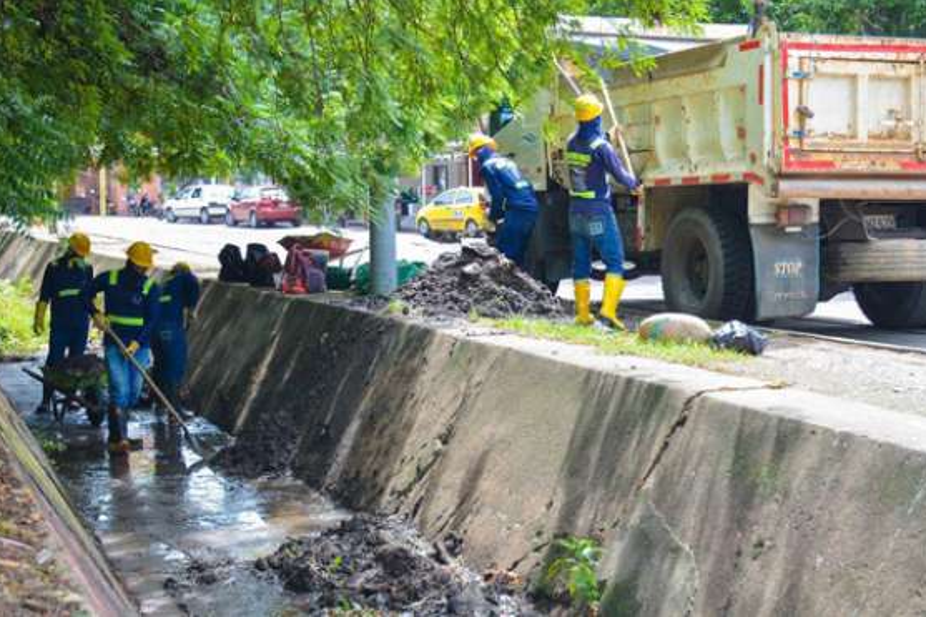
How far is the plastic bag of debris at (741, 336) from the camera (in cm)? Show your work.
Edges: (713, 331), (767, 344)
Real size ≈ 34.1 cm
Size in the image = √((767 − 713)² + (344 − 331)²) = 56 px
Focal length ≈ 1340 px
Depth = focal length × real size / size in the image = 1340 × 34.1 / 56 = 816.0 cm
